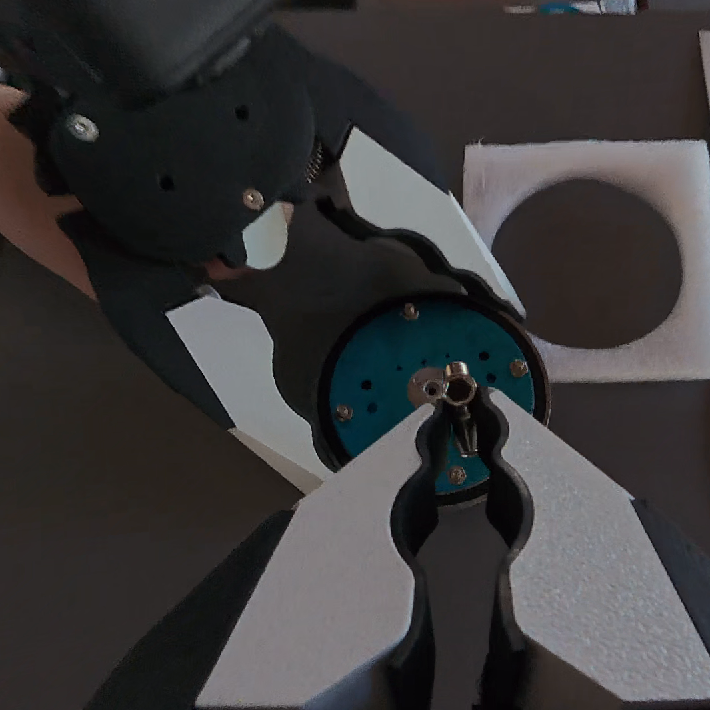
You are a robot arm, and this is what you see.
Prompt: Which one is more in the foreground, pixel (338, 376) or pixel (140, 700)?
Response: Pixel (140, 700).

Prompt: How far from the camera would you say pixel (319, 605) is?
Response: 2.9 in.

Prompt: Along the viewing direction, how far away is pixel (120, 104)?
Response: 4.2 in.

Prompt: Pixel (183, 249) is how far from the camera?
Response: 7.1 in.

Prompt: Could you estimate how far pixel (693, 510) is from the camera?
Response: 7.8 in.

